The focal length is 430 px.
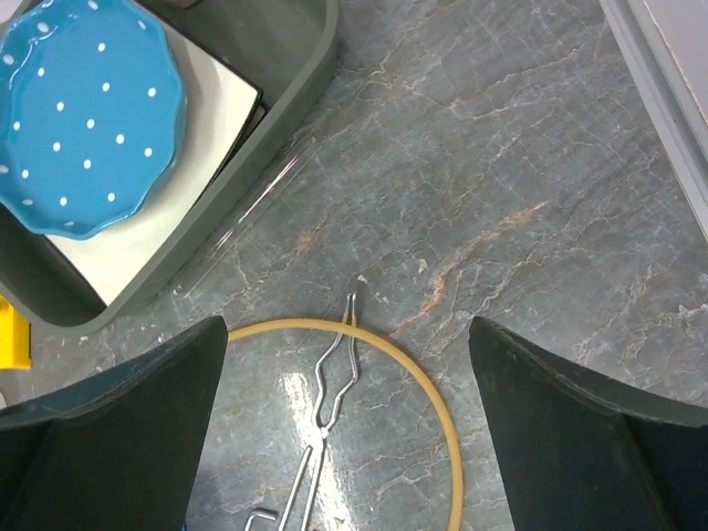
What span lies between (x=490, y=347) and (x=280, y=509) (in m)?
0.288

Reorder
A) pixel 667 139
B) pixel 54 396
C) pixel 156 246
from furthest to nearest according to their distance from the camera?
1. pixel 156 246
2. pixel 667 139
3. pixel 54 396

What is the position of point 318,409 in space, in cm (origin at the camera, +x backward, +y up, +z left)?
(-33.8, -11.2, 2.7)

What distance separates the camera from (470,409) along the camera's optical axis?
31.3cm

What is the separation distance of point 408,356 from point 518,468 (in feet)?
0.722

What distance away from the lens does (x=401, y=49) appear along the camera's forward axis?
349 millimetres

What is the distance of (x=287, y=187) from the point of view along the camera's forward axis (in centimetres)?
36.1

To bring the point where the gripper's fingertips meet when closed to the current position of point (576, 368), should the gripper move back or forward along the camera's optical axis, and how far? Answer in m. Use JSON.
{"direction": "back", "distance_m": 0.054}

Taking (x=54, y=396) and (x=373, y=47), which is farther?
(x=373, y=47)

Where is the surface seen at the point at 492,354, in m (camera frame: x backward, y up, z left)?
(-0.124, -0.025, -0.041)

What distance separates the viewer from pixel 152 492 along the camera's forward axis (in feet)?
0.307

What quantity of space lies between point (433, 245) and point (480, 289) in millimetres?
48

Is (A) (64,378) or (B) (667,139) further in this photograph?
(A) (64,378)

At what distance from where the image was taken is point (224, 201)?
1.101 ft

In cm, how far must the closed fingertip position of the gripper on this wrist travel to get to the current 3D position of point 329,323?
18.4

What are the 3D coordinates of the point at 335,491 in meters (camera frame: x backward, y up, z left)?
(-0.330, -0.173, 0.012)

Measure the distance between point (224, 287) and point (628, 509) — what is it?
33.7 cm

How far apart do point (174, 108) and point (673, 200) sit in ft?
1.178

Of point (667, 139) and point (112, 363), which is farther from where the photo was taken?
point (112, 363)

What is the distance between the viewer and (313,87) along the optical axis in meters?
0.325

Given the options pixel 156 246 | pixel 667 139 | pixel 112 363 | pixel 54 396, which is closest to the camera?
pixel 54 396

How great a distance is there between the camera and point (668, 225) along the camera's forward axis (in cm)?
29.3

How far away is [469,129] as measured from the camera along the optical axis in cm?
33.0

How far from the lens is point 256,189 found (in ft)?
1.206

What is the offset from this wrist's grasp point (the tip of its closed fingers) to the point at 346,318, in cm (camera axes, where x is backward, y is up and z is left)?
(-18.4, -1.9, 0.2)

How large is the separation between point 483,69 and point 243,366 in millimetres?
304

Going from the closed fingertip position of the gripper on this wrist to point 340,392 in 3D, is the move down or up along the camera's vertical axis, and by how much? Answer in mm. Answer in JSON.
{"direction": "down", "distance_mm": 76}
